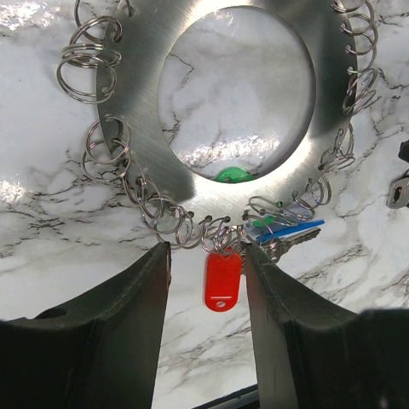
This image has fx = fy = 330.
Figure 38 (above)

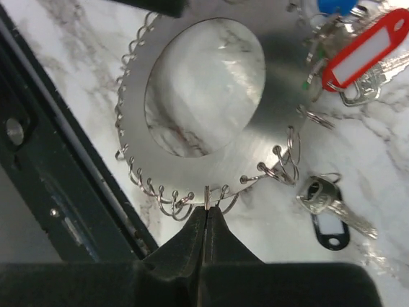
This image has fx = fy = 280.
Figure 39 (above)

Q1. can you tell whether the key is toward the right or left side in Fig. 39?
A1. right

